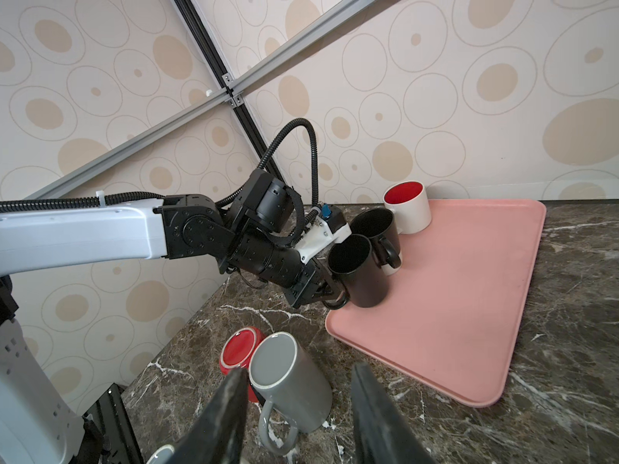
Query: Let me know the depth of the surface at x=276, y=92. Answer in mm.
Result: 738
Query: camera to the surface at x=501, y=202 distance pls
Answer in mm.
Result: 522
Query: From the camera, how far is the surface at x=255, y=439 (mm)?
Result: 394
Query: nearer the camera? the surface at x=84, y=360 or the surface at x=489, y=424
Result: surface at x=489, y=424
